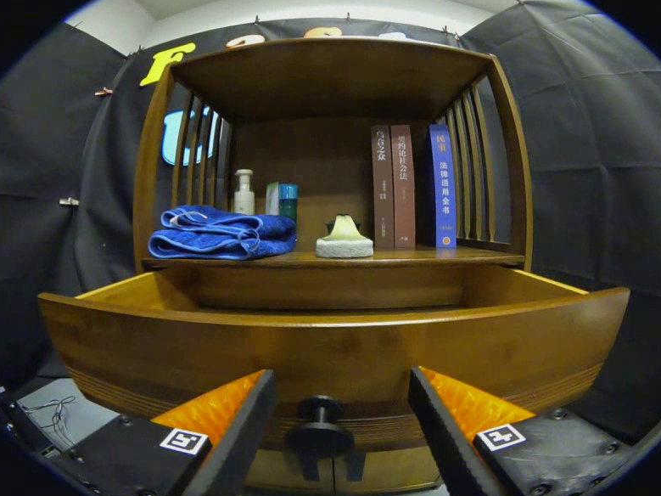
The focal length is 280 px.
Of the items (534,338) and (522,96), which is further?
(522,96)

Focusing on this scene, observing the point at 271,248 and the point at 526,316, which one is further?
the point at 271,248

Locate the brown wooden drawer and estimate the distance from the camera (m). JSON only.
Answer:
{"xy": [333, 352], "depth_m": 0.141}

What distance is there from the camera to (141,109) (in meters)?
0.89

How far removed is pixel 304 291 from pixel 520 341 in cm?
32.8

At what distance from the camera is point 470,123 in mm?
437

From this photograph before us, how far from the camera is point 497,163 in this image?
0.89 meters

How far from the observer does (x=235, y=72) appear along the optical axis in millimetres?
381

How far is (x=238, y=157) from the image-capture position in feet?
2.15

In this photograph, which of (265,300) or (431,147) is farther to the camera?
(431,147)

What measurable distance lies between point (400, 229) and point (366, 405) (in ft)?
1.31

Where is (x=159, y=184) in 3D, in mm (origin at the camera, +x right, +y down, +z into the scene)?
(-667, -290, 914)

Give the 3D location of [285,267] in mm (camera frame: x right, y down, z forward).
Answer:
(-52, 25, 320)

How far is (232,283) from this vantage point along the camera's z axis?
42.7cm

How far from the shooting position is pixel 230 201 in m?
0.65

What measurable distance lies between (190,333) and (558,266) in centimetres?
96.7

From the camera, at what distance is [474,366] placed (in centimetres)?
14.1

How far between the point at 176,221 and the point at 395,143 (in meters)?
0.41
